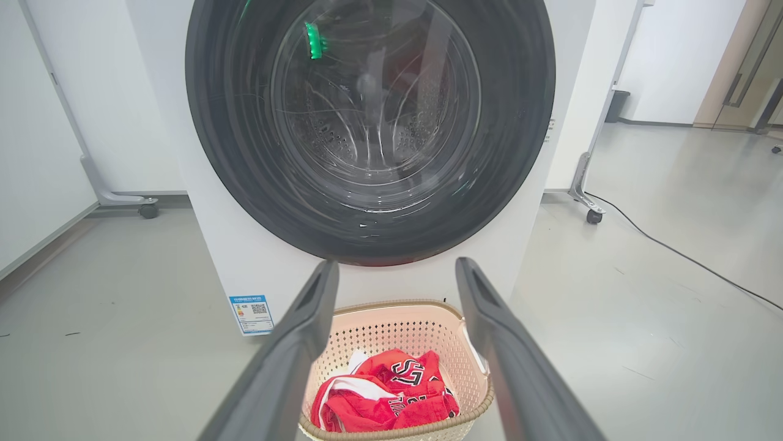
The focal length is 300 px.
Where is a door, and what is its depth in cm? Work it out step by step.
Pixel: (520, 122)
Endpoints: (197, 133), (545, 133)
Size in pixels = 545 - 197 = 348 px
Physical size ≈ 46.2 cm
Depth = focal length × physical size / size in pixels = 300 × 46.2 / 348 = 39.8 cm
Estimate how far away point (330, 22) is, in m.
0.377
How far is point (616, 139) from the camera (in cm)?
232.5
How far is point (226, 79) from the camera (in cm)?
36.7
